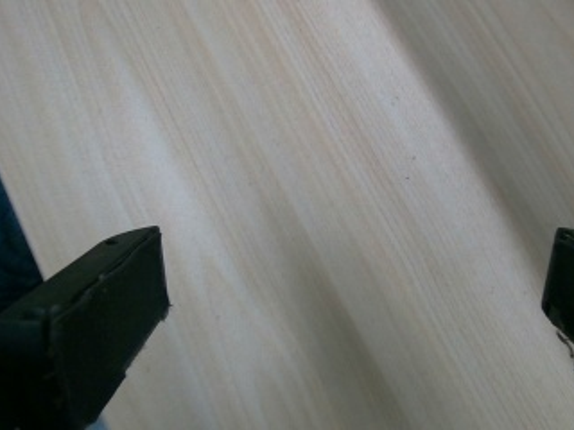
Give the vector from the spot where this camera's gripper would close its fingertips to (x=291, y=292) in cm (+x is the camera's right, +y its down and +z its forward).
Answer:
(-1.6, 2.5, 4.6)

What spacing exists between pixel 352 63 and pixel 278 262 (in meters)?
0.092

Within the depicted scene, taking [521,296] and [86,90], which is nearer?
[521,296]

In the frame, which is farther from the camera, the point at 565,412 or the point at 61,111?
the point at 61,111

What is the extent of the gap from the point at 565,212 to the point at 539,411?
0.080 m

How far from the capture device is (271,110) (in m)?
0.169

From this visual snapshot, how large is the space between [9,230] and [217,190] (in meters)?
0.145

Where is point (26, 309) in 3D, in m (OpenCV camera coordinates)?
(-0.039, 0.014, 0.062)

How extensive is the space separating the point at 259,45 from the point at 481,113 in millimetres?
101

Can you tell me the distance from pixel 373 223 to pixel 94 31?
0.497ft

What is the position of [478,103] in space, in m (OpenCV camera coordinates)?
(0.082, -0.048, 0.161)

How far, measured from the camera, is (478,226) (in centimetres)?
15.4

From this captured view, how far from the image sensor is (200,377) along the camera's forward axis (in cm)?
15.7

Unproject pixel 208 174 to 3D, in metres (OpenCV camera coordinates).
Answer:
(-0.032, -0.017, 0.168)

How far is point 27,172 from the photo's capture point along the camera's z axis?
0.176 metres

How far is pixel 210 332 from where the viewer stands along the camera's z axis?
0.521 ft

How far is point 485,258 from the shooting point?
15.2 cm

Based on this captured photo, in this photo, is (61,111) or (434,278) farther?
(61,111)

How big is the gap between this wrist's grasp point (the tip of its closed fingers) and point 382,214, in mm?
52

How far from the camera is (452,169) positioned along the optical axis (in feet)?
0.518

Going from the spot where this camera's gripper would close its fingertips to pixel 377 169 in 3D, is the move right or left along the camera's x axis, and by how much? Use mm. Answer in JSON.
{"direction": "right", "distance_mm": 20}

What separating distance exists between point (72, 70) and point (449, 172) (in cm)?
17.1

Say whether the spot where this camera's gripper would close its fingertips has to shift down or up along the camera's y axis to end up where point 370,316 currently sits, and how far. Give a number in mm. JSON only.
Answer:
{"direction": "down", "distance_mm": 34}

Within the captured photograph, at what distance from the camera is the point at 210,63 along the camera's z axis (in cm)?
17.4

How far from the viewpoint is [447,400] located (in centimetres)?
14.6
